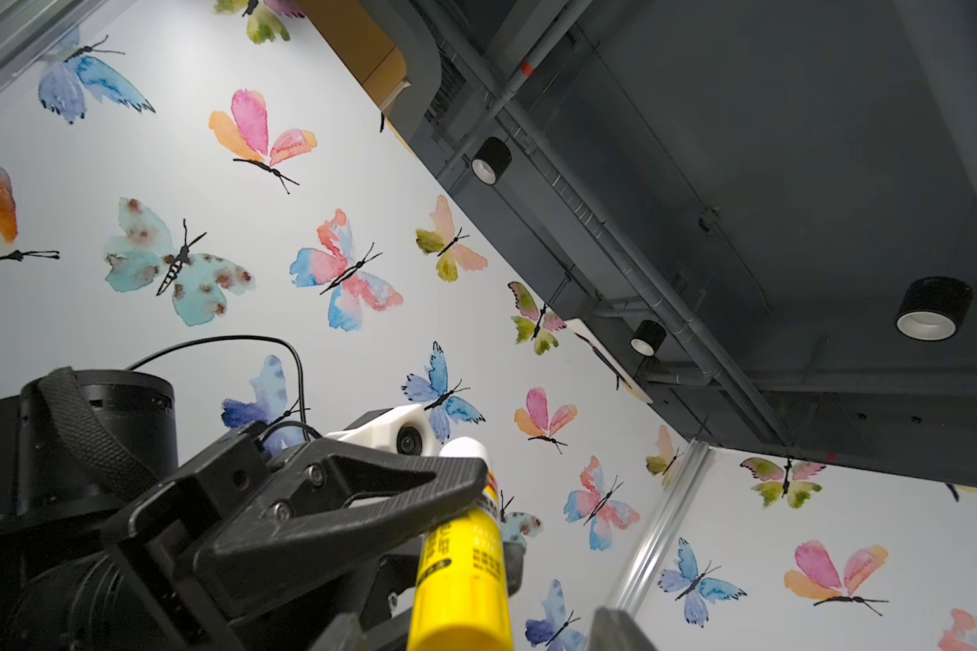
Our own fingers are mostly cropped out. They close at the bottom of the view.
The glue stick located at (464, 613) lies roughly 0.8 cm from the fingertips.
